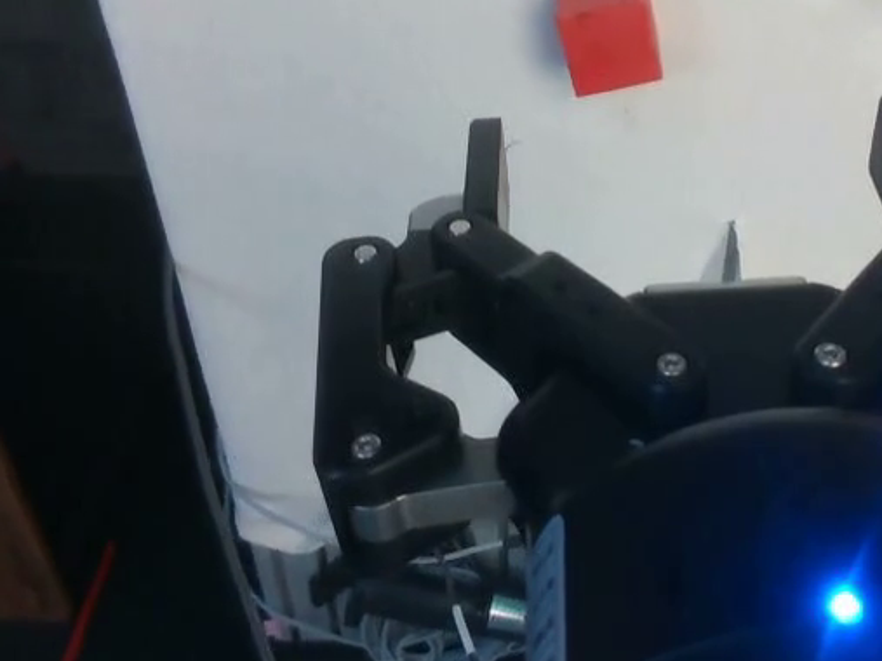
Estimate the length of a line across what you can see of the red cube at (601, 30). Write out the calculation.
Real span ≈ 5.1 cm
Edge pixels: (559, 40), (654, 19)
Span in pixels = √((654 - 559)² + (40 - 19)²) = 97 px
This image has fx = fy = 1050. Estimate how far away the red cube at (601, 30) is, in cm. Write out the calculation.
Distance = focal length × real span / span in pixels = 1050 × 5.1 / 97 = 55.2 cm
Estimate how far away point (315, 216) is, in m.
0.705
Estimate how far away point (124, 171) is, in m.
1.605
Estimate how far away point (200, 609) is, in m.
1.087
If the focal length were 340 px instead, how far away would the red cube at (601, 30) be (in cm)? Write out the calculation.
Distance = focal length × real span / span in pixels = 340 × 5.1 / 97 = 17.9 cm
